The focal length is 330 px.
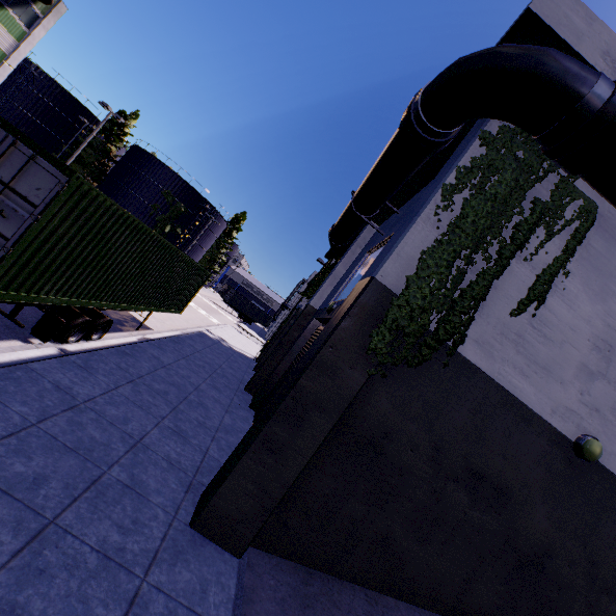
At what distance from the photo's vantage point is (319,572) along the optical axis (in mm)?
5774

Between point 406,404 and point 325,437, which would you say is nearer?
point 325,437

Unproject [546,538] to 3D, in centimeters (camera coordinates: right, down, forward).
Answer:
(463, 447, 628)

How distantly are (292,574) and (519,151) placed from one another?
8309mm

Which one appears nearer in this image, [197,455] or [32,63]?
[197,455]

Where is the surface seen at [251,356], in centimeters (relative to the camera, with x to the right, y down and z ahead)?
(-438, 386, 2610)

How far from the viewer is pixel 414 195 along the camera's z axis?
11.9 metres

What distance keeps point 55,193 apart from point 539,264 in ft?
27.9

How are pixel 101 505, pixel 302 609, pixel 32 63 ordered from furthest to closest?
pixel 32 63 → pixel 302 609 → pixel 101 505

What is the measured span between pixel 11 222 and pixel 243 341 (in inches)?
1065

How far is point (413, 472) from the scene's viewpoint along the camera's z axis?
605 cm

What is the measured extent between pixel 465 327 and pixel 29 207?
7494mm

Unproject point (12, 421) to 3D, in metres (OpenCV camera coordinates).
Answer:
(-4.19, 1.61, 4.75)

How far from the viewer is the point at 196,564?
4.57 m

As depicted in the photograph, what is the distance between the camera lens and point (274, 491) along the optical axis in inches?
208

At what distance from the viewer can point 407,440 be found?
605 cm

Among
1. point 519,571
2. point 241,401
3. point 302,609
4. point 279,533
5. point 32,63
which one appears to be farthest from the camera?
point 32,63

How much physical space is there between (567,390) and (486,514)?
9.47 ft

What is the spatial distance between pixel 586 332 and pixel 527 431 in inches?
90.5

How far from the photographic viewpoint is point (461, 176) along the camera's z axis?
226 inches

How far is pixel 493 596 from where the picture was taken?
6.13 metres

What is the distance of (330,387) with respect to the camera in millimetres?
5433
